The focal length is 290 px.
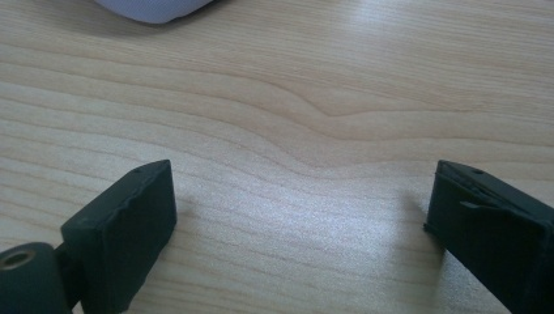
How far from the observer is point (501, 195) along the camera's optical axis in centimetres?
6.3

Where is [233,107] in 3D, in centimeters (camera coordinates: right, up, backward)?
(-1.8, 2.1, -12.2)

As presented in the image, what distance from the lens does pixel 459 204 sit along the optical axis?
0.07 metres

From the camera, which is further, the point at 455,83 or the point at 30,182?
the point at 455,83

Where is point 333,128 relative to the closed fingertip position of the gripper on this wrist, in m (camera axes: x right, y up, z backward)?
(0.015, 0.018, -0.004)

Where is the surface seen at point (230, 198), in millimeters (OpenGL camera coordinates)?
(-17, -15, -104)

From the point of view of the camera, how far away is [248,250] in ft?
0.31

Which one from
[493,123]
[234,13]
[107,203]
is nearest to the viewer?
[107,203]

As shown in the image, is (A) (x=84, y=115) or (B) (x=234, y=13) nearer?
(A) (x=84, y=115)

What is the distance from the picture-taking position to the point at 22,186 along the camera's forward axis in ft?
0.34

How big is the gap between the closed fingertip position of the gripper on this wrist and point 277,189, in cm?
1.2

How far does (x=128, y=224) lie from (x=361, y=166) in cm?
8.0

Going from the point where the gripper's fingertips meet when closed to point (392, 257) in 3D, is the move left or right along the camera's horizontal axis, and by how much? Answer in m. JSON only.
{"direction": "right", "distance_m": 0.030}

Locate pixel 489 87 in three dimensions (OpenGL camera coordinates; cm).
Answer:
(9.6, 3.1, -12.7)

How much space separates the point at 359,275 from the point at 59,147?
12.3cm

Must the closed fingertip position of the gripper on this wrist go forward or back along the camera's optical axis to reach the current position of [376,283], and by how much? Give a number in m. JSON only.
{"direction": "back", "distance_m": 0.022}

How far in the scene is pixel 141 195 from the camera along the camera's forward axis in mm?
69

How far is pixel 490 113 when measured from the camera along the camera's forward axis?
12.0 centimetres

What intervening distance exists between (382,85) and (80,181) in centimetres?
13.0

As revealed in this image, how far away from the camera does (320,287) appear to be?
89mm

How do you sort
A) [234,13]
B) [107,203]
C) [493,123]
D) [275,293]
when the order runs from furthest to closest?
1. [234,13]
2. [493,123]
3. [275,293]
4. [107,203]

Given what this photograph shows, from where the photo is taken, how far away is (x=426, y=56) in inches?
5.32

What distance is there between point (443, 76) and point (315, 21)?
0.223 feet

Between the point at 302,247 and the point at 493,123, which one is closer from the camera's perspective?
the point at 302,247

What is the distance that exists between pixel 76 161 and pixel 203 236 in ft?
0.20

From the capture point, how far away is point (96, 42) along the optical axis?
14.1cm

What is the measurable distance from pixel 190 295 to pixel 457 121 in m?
0.12
